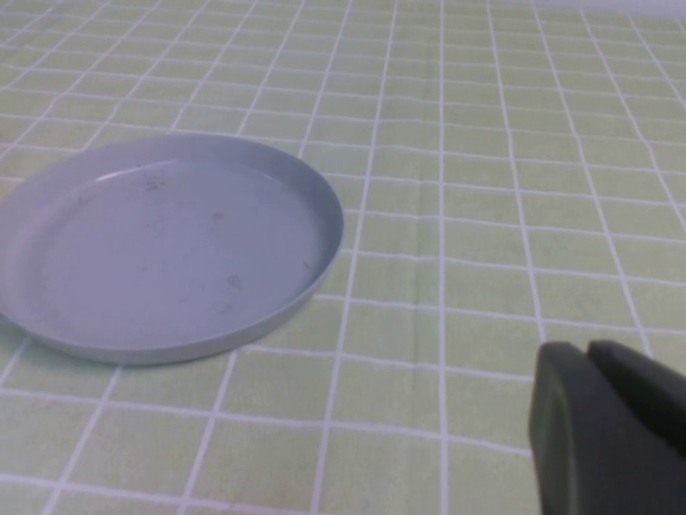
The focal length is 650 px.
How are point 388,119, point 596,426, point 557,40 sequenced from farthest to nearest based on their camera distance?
point 557,40 → point 388,119 → point 596,426

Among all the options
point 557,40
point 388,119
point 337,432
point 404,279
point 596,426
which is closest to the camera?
point 596,426

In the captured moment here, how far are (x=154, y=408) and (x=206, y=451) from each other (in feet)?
0.108

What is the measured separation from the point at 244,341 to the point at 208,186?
13.3 centimetres

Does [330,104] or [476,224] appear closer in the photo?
[476,224]

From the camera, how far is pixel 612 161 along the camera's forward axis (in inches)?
17.72

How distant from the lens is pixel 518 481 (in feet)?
0.855

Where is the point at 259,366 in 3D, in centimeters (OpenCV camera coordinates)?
(-3.8, 4.4, 30.2)

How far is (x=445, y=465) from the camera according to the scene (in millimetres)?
265

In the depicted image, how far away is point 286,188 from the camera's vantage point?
1.304 feet

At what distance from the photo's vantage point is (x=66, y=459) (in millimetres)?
262

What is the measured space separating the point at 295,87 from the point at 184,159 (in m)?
0.138

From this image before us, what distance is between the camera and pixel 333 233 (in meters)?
0.359

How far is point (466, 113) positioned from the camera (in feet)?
1.617

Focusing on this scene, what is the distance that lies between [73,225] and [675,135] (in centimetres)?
41.9

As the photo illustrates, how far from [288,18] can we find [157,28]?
0.122 metres

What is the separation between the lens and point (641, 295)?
13.73 inches

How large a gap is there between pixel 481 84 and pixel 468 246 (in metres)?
0.211

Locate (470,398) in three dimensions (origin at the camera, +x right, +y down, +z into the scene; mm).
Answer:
(58, 57, 292)

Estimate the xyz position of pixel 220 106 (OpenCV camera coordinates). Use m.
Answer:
(-0.090, -0.123, 0.485)

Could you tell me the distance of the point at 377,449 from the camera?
0.884ft

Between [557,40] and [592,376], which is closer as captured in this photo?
[592,376]

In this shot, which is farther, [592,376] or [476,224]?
[476,224]
